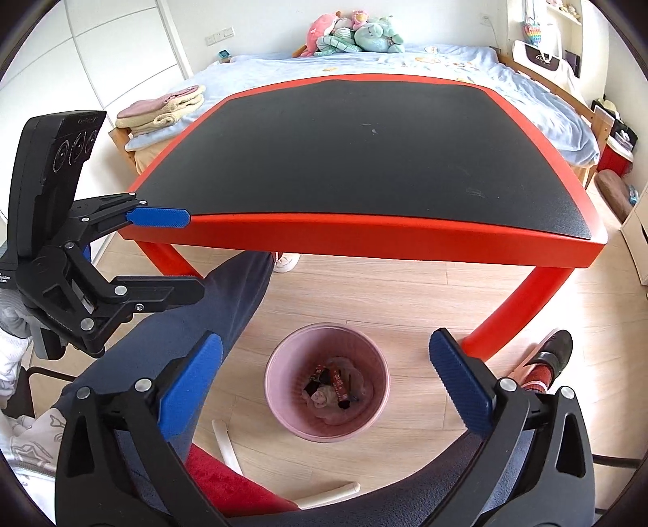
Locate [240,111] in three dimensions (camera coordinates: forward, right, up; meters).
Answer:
(0.437, -0.176, 0.321)

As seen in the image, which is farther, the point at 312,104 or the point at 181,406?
the point at 312,104

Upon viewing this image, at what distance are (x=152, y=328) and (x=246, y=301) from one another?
0.720 ft

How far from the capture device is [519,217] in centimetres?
17.3

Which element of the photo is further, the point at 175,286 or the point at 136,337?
the point at 136,337

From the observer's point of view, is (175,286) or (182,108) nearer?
(175,286)

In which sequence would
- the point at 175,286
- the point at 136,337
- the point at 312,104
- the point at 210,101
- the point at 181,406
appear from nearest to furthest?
1. the point at 181,406
2. the point at 175,286
3. the point at 136,337
4. the point at 312,104
5. the point at 210,101

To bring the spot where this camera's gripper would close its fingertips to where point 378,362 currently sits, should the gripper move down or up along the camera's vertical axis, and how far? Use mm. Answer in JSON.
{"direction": "down", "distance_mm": 127}

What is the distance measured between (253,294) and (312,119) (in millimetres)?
361

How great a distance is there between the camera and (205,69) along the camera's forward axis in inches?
41.10

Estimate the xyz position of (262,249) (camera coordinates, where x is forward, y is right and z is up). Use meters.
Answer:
(0.253, -0.063, 0.014)

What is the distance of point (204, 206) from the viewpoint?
0.25 metres

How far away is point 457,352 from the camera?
0.09 metres

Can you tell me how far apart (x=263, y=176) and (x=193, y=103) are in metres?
0.85

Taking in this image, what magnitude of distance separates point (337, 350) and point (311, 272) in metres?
0.29

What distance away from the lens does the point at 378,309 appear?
0.65 metres

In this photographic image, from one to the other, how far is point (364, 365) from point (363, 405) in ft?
0.32

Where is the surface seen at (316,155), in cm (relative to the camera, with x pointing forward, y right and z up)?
(26.8, -0.7, 12.3)

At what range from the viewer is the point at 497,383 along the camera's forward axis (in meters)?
0.06

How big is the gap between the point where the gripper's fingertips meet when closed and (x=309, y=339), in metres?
0.34

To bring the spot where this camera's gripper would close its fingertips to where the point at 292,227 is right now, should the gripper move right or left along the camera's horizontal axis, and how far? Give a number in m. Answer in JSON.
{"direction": "left", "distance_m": 0.028}

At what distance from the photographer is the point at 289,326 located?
67.0 cm

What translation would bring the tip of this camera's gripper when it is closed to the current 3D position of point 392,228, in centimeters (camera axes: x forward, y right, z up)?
(6.6, 5.5, 6.4)

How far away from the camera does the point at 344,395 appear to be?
510 millimetres

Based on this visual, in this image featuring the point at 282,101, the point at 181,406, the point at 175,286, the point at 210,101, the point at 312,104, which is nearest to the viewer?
the point at 181,406

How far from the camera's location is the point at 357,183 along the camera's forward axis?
0.742 ft

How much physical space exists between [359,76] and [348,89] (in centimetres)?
12.9
